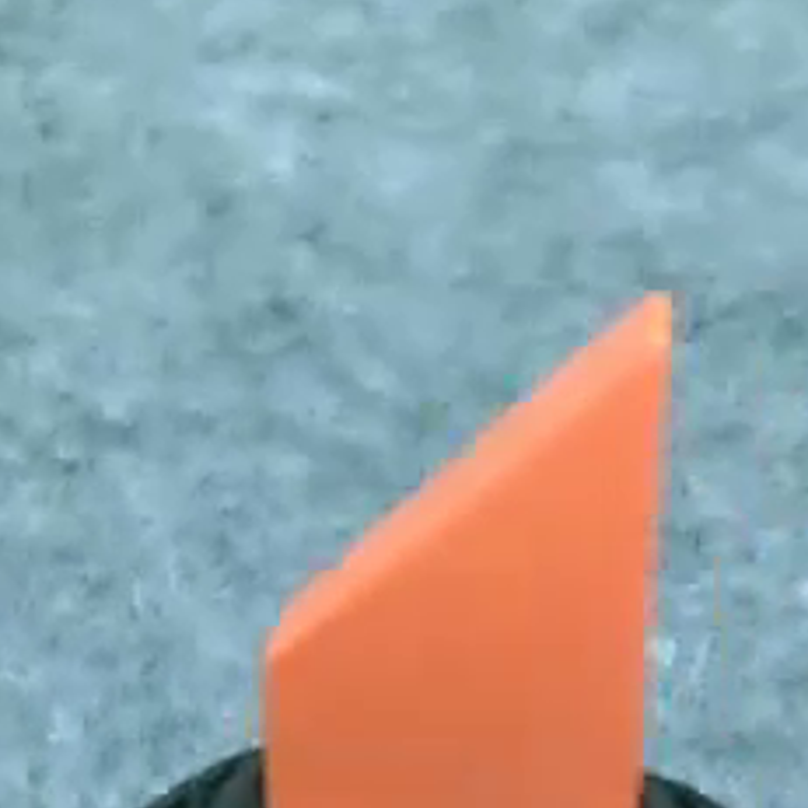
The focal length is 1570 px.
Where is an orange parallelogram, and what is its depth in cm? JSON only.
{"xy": [456, 680], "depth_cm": 10.9}
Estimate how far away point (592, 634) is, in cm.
10.8
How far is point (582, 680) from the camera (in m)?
0.109
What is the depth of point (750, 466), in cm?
17.8
